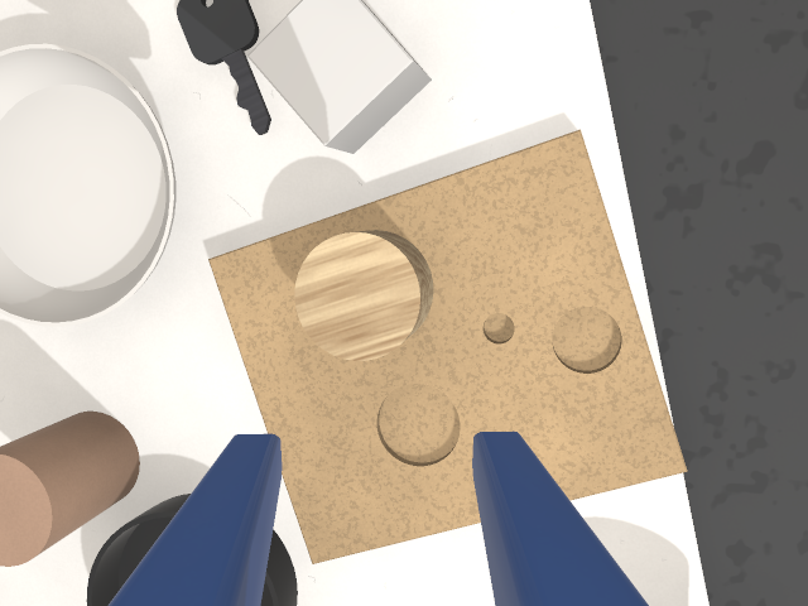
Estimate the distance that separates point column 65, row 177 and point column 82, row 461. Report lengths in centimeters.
roughly 8.7 centimeters
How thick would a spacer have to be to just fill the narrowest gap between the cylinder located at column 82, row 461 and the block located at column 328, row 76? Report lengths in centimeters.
roughly 11.5 centimeters
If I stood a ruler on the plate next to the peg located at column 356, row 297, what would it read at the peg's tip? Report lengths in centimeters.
roughly 2.2 centimeters
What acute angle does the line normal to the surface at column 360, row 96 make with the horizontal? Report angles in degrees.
roughly 89°
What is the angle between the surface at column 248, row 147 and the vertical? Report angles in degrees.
roughly 90°
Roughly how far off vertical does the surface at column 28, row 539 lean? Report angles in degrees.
roughly 90°
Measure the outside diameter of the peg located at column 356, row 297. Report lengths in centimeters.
roughly 3.4 centimeters
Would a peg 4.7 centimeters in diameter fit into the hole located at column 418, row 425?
no
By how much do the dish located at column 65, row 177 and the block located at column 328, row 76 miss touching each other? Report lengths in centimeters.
roughly 3.5 centimeters
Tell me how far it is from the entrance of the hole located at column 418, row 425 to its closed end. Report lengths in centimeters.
roughly 0.3 centimeters
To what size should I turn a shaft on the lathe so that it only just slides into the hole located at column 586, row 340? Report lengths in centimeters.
roughly 1.9 centimeters
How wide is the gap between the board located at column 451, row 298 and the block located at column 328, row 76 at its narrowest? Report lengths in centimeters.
roughly 1.5 centimeters
